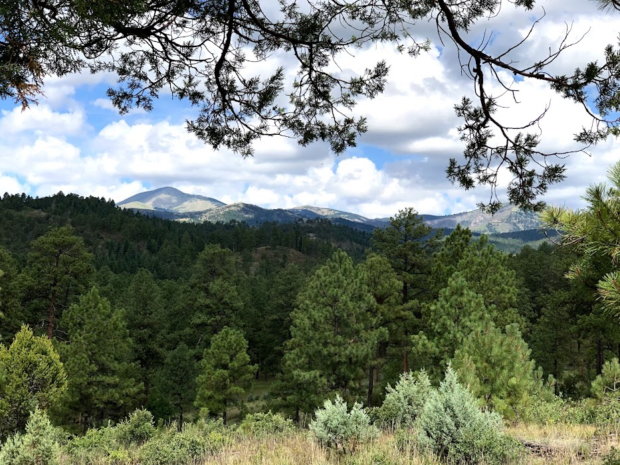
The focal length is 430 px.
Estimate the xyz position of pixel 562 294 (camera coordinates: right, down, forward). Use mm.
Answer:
(14764, 3633, 25406)

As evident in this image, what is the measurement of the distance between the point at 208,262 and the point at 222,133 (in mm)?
32190

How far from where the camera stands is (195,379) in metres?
28.1

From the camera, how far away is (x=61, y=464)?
25.3 ft

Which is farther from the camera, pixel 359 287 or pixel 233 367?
pixel 233 367

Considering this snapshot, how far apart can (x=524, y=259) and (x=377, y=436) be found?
5762 centimetres

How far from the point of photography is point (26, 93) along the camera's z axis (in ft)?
13.4

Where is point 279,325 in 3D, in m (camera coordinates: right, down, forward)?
(-3.29, 10.04, 46.72)

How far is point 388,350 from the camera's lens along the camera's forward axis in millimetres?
23656

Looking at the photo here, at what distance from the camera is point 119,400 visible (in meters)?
25.9

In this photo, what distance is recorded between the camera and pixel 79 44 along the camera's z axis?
5.30m

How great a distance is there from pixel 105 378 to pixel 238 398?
9392 mm

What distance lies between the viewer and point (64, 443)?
11727 mm

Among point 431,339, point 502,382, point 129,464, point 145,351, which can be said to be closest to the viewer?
point 129,464

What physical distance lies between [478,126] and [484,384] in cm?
887

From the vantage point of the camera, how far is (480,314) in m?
16.4

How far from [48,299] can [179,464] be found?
27155 mm

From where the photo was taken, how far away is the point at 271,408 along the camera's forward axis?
24453 mm

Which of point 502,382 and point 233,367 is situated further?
point 233,367

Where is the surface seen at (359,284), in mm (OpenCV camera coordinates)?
(2606, 2765, 23031)

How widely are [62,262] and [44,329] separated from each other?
474cm

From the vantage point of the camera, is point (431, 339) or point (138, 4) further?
point (431, 339)

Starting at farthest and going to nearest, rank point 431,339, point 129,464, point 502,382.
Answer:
1. point 431,339
2. point 502,382
3. point 129,464
